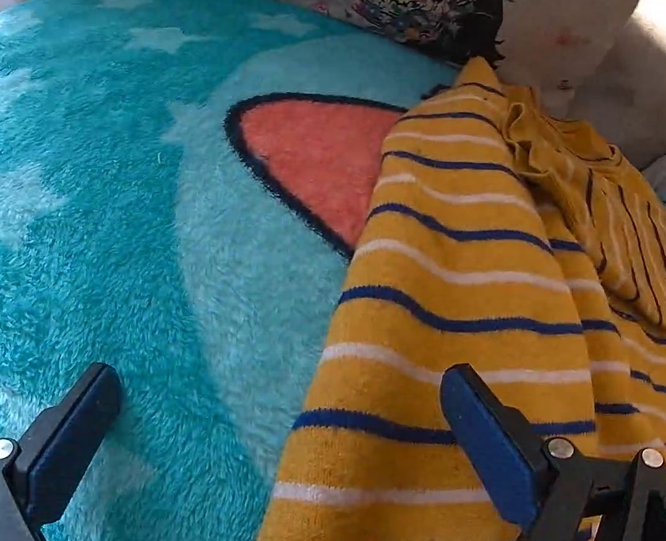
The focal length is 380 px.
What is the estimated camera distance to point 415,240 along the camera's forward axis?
0.145m

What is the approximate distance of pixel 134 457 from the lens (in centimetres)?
9.1

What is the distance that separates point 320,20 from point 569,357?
33.1cm

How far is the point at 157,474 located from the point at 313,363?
0.205ft

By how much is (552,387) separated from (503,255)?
5.9cm

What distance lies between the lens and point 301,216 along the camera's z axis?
0.524 feet

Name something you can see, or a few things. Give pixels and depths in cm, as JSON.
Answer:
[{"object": "teal fleece blanket", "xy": [36, 208], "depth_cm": 12.1}]

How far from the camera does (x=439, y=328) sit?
0.437ft

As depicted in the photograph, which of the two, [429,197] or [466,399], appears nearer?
[466,399]

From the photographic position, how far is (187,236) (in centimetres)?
13.8

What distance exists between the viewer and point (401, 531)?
95 mm

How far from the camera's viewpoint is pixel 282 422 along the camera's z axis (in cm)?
11.2

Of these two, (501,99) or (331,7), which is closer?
(501,99)

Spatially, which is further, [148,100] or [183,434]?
[148,100]

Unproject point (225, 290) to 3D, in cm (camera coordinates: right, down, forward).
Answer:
(-3.8, 0.7, 13.1)

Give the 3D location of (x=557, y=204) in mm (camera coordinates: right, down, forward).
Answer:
(126, -34, 182)

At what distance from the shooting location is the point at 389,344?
0.118m

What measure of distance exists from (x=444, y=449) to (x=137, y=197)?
0.150 meters
